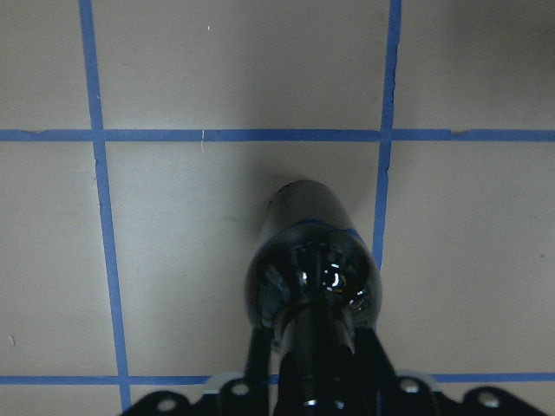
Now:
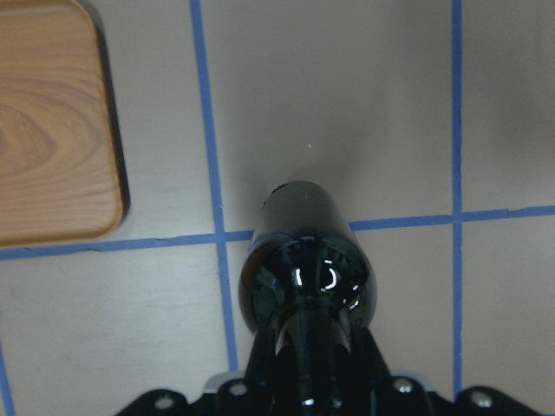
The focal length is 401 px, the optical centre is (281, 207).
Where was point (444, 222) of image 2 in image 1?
[369, 139]
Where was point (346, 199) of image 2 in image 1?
[251, 101]
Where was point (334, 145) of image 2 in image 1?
[238, 29]
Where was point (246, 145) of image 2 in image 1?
[129, 20]
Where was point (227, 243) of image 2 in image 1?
[106, 144]
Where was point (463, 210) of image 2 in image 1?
[394, 126]
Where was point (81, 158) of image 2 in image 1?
out of view
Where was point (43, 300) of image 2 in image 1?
out of view
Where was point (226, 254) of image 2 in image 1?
[105, 156]
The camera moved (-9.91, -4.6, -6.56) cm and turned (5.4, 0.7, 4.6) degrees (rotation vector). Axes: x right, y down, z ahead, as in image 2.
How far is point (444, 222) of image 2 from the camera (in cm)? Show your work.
Match in image 1: (369, 139)
Lens distortion: small
With the camera's turn undone = (369, 139) rotated by (-5.4, -0.7, -4.6) degrees = (359, 171)
Disparity in x = 359 − 444 = -85 px
Pixels from centre = 359 − 281 = 78 px
Depth = (focal length × move right − pixels from centre × move ahead) ÷ disparity = (401 × (-9.91) − 78 × (-6.56)) ÷ (-85) = (-3973.91 − (-511.68)) ÷ (-85) = -3462.23 ÷ (-85) = 40.7 cm
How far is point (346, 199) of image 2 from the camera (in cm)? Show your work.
Match in image 1: (251, 101)
Lens distortion: small
With the camera's turn undone = (251, 101) rotated by (-5.4, -0.7, -4.6) degrees = (240, 143)
Disparity in x = 240 − 346 = -106 px
Pixels from centre = 240 − 281 = -41 px
Depth = (focal length × move right − pixels from centre × move ahead) ÷ disparity = (401 × (-9.91) − (-41) × (-6.56)) ÷ (-106) = (-3973.91 − 268.96) ÷ (-106) = -4242.87 ÷ (-106) = 40.0 cm
